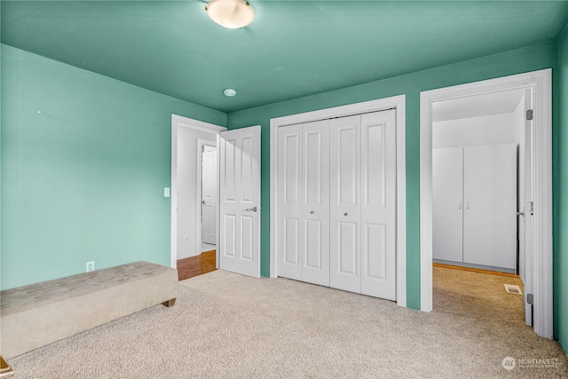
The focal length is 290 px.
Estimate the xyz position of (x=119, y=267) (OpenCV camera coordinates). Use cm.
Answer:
(-162, 77, 284)

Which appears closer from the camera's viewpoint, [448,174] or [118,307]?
[118,307]

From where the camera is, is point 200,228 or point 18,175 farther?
point 200,228

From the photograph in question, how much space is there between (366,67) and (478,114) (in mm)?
2937

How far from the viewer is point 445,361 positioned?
1938mm

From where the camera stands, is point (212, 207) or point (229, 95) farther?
point (212, 207)

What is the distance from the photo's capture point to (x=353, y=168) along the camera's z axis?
129 inches

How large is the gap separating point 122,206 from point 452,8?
3.34 m

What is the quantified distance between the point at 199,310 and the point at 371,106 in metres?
2.73

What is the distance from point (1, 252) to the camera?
7.45ft

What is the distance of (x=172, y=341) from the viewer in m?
2.20

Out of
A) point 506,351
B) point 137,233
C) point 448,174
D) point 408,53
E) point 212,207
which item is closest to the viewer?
point 506,351

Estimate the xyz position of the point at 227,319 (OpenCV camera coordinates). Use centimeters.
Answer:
(-50, 116, 257)

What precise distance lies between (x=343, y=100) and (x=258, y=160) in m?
1.33

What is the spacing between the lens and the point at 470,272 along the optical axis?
4234 millimetres

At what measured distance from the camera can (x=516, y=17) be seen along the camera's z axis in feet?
6.36

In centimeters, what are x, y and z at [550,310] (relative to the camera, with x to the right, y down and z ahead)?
(207, 94, 223)

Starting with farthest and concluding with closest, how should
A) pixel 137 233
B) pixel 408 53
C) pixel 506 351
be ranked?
pixel 137 233 > pixel 408 53 > pixel 506 351

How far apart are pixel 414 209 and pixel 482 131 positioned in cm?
288

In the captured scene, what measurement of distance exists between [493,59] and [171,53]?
2.75 m

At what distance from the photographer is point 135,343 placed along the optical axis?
218 cm

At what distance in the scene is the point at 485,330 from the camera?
2.36 meters

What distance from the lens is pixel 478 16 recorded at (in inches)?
76.1
